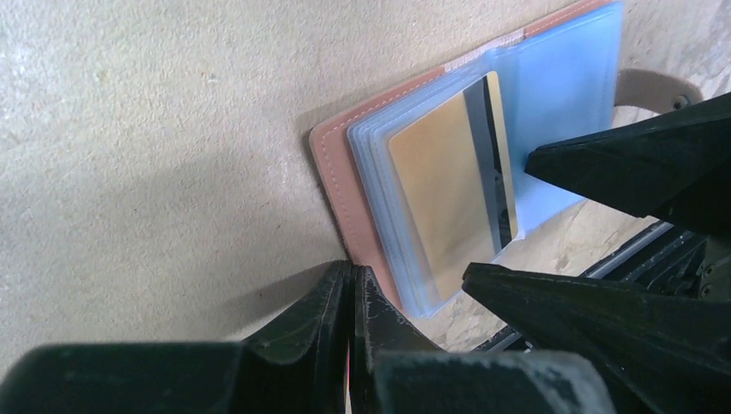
- What's farther from the viewpoint: pixel 234,178 or pixel 541,226?
- pixel 541,226
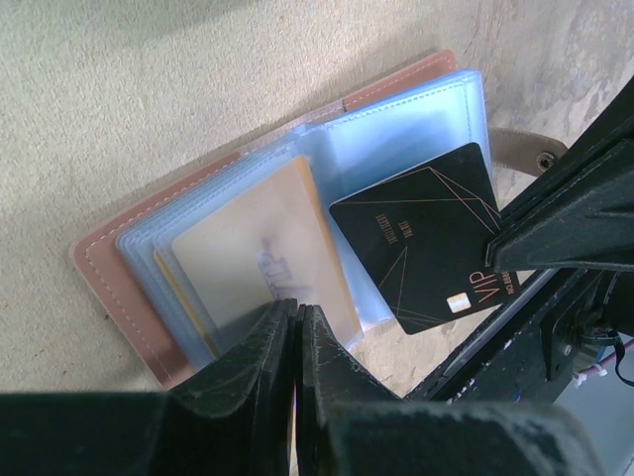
- What's farther from the viewpoint: pixel 154,262 or pixel 268,290?
- pixel 268,290
